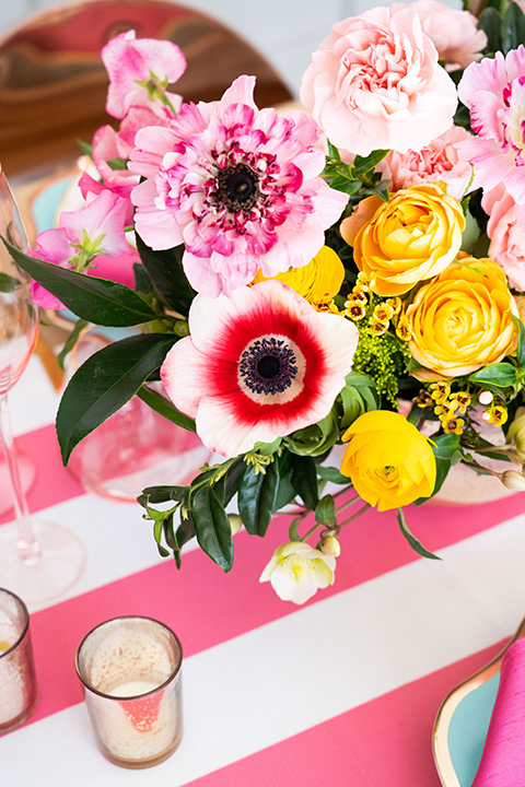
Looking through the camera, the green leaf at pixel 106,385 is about 569 millimeters away.
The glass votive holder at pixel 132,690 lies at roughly 613 millimeters from the camera.
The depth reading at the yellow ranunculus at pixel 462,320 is 554 millimeters.
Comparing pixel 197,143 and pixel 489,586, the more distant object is pixel 489,586.
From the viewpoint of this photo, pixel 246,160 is 505 millimeters away.
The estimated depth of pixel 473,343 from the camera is 556 millimeters.
